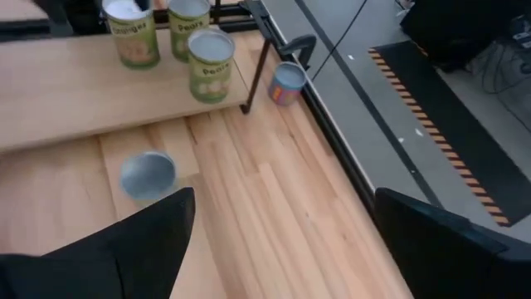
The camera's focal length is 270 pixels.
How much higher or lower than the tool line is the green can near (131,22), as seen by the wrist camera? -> up 95 mm
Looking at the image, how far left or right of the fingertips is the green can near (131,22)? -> left 200 mm
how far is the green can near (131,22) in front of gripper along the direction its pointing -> ~328 mm
